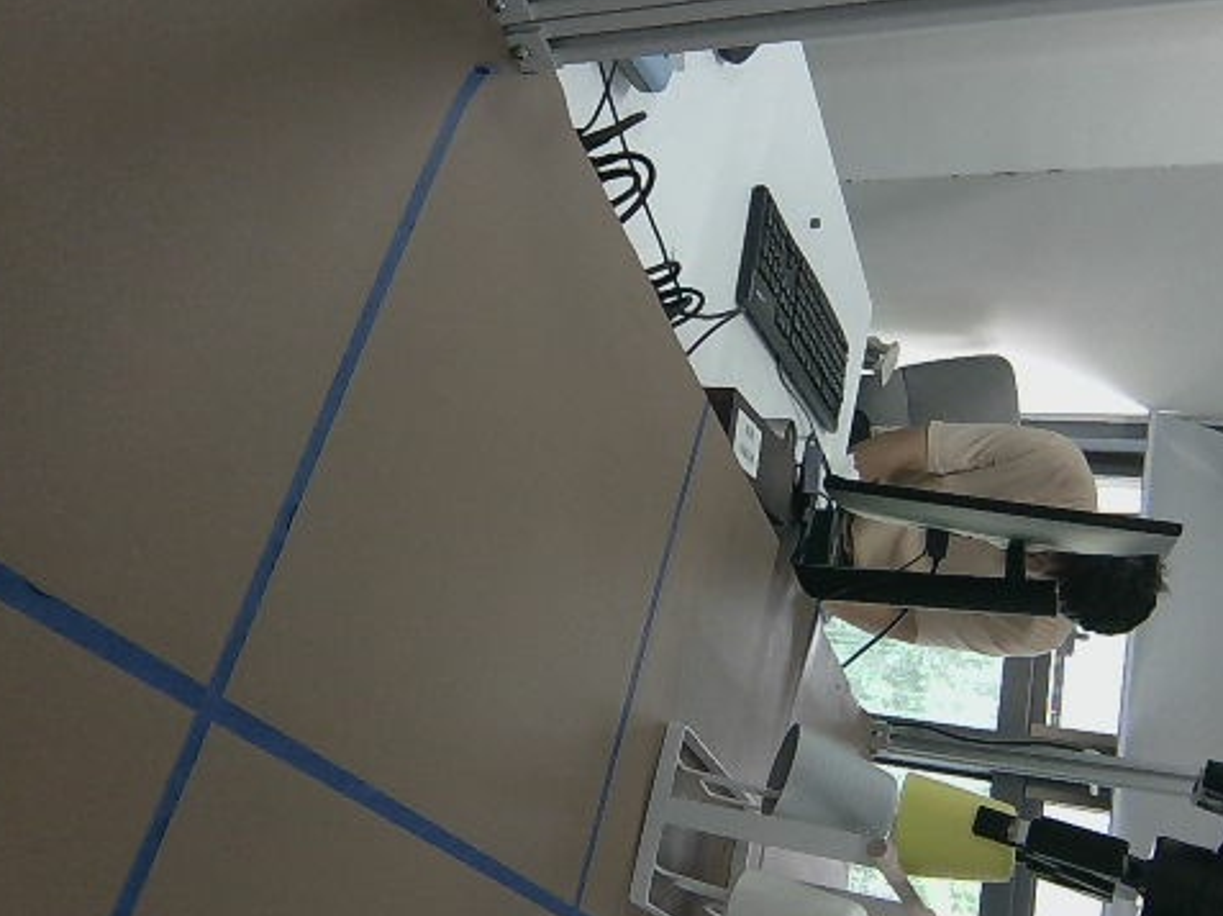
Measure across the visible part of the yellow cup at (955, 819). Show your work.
Actual span ≈ 6.2 cm
Endpoints: (951, 876), (958, 789)
Span in pixels = √((958 − 951)² + (876 − 789)²) = 87 px
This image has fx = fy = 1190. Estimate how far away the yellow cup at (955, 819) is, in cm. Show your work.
Depth = focal length × actual span / span in pixels = 1190 × 6.2 / 87 = 84.8 cm
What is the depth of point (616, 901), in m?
0.825
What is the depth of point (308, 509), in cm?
50.6
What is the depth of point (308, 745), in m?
0.513
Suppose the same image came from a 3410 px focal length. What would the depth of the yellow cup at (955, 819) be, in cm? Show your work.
Depth = focal length × actual span / span in pixels = 3410 × 6.2 / 87 = 243.0 cm
